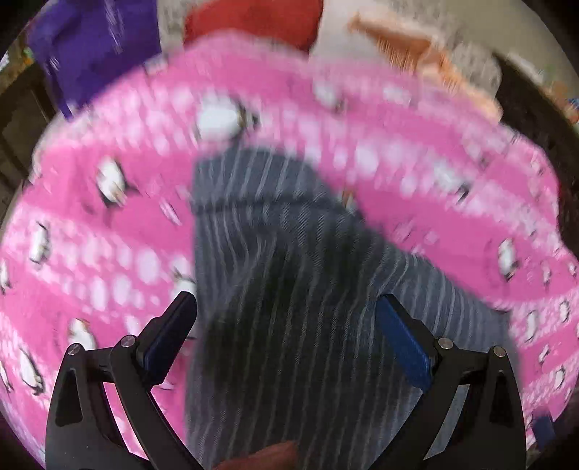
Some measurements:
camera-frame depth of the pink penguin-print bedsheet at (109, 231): 5.3 in
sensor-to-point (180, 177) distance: 5.9 in
